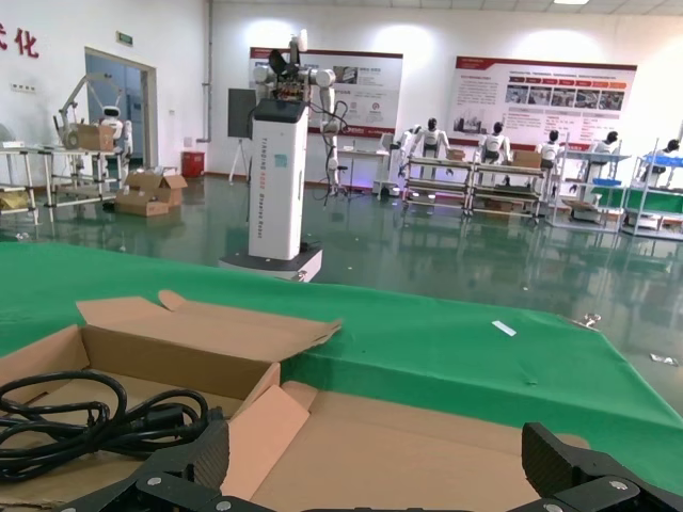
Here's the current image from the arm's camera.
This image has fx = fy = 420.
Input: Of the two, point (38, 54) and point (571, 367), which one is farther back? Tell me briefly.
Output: It's point (38, 54).
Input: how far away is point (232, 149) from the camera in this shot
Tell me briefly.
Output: It's about 677 cm away.
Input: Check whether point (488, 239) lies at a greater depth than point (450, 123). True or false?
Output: False
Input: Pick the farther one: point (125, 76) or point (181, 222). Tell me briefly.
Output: Point (125, 76) is the farther one.
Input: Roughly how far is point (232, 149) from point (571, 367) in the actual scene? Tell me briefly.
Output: About 683 cm.
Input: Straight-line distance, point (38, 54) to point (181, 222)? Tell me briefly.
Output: Estimated: 243 cm.
